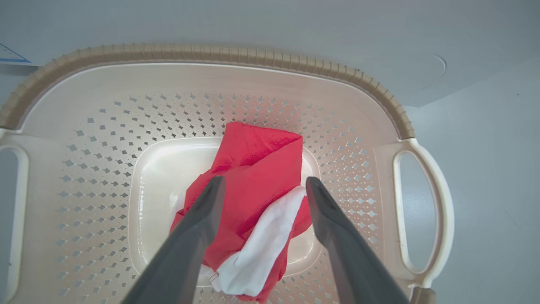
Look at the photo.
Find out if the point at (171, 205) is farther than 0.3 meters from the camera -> nope
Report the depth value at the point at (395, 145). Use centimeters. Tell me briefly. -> The distance between the lens and the point at (395, 145) is 13.7 centimeters.
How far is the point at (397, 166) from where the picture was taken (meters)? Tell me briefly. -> The distance between the lens and the point at (397, 166) is 0.139 meters.
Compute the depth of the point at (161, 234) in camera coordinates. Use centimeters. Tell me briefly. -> In this image, the depth of the point at (161, 234) is roughly 21.2 centimeters.
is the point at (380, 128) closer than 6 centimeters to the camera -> nope
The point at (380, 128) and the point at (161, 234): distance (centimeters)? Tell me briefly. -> The distance from the point at (380, 128) to the point at (161, 234) is 22.7 centimeters.
